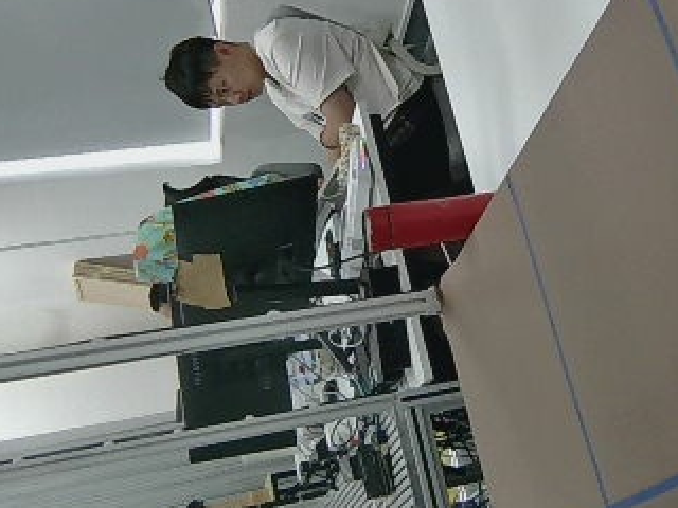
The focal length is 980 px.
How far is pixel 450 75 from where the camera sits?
1.62 meters

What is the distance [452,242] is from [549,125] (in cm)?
42.9

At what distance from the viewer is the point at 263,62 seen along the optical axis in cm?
277.3

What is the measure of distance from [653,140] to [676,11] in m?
0.12

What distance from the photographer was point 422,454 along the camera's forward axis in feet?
6.57

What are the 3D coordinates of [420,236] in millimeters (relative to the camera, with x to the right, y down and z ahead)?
(114, -25, 1374)

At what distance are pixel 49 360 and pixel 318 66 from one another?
1.45m

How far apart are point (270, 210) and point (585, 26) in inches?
48.31

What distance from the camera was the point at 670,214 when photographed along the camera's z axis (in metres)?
0.80

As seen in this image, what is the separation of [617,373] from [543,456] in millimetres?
262

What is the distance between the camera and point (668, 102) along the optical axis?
0.77 metres

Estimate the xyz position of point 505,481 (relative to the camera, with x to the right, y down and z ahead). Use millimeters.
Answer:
(225, 307, 1329)

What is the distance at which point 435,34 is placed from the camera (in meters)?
1.67

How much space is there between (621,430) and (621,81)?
0.35 meters

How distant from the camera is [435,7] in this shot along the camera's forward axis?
1.64m

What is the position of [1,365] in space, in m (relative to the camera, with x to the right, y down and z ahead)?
(-0.445, 0.145, 1.385)

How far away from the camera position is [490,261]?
4.131ft

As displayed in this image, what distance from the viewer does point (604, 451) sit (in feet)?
3.28
